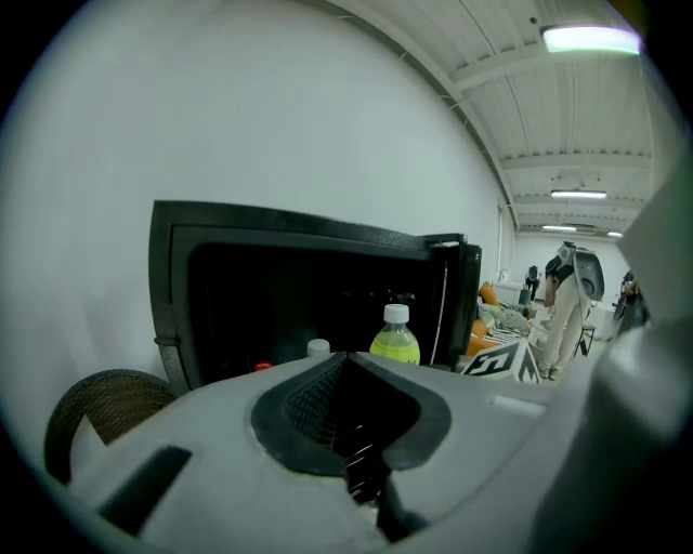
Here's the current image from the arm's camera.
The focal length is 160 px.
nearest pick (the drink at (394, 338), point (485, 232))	the drink at (394, 338)
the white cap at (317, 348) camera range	0.27 meters
